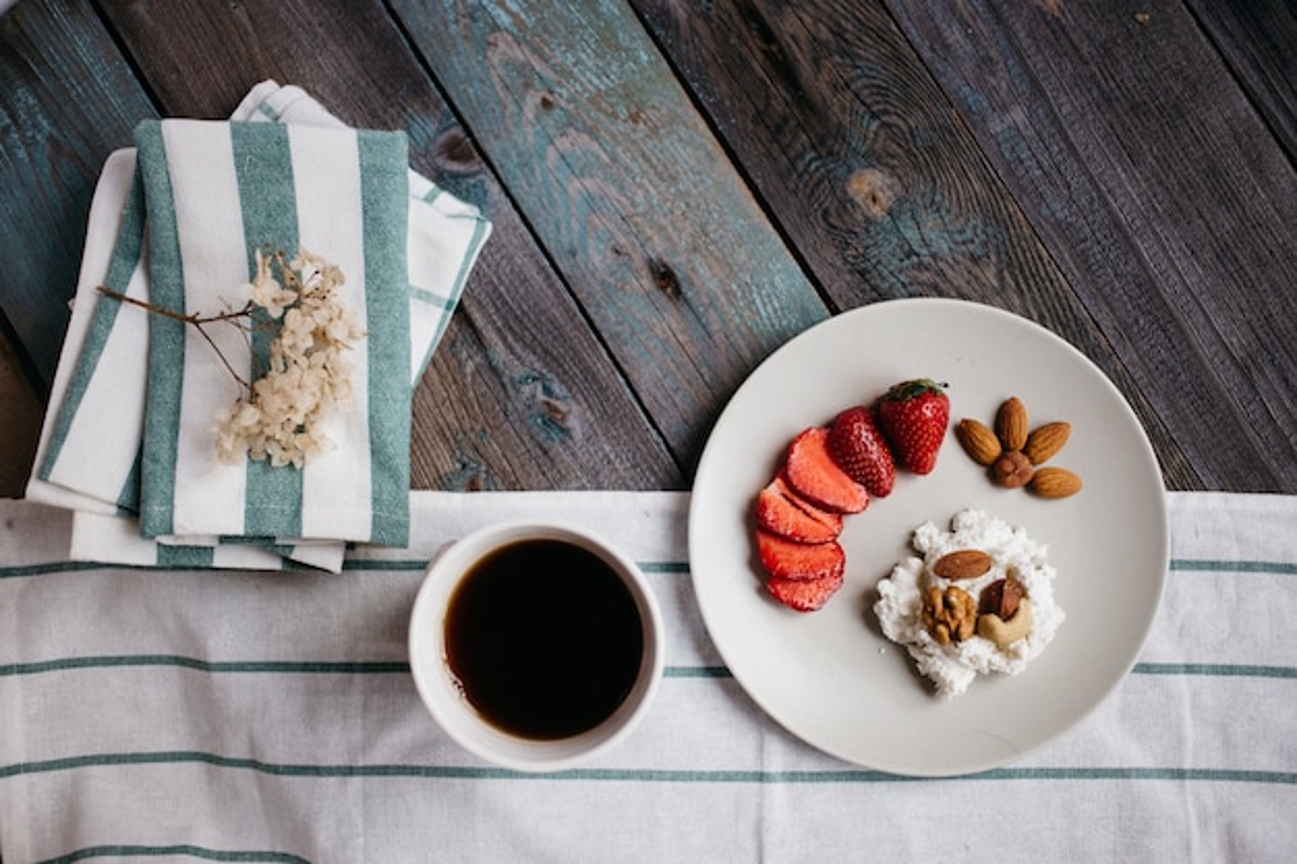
Would you say the white coffee cup seen at <460, 686> sits under 100 centimetres away from the camera? Return a boolean. True
Based on this photo, what's the distance between the white flower sprig seen at <291, 359> and the white coffee cup seen at <460, 686>? (Unit: cm) Roughly 15.4 centimetres.
Please report the distance between the lens and the point at <989, 446>. (Unit: cm) Roughly 75.8 centimetres.
